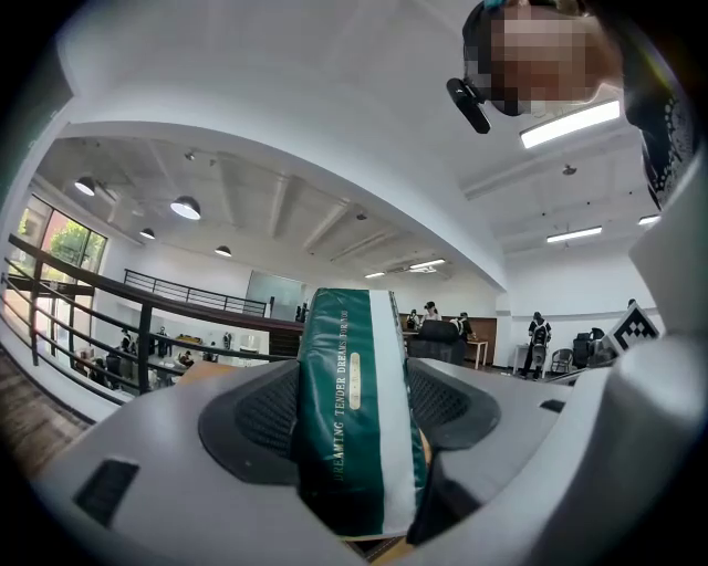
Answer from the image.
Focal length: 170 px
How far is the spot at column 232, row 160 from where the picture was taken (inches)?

98.7 inches

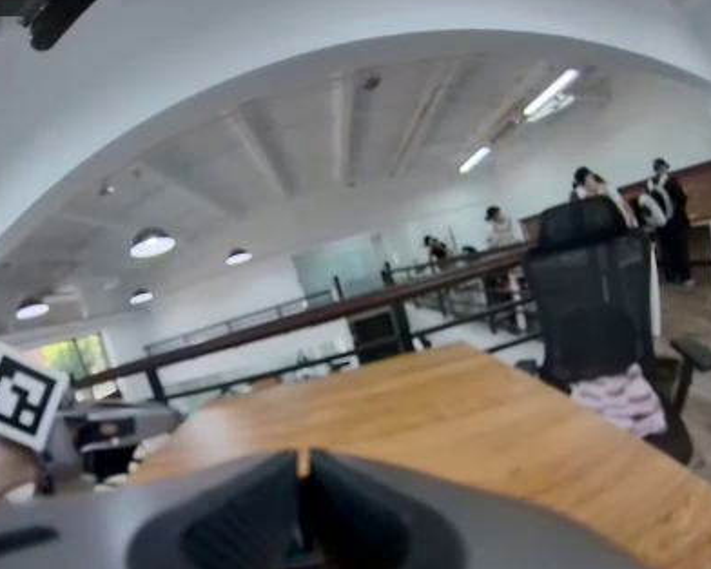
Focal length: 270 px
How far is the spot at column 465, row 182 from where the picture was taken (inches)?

250.5 inches

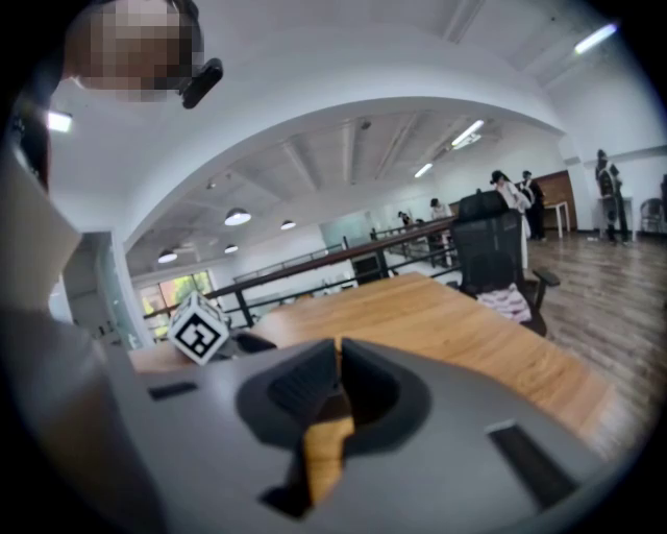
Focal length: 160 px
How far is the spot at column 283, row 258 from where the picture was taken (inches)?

248.5 inches

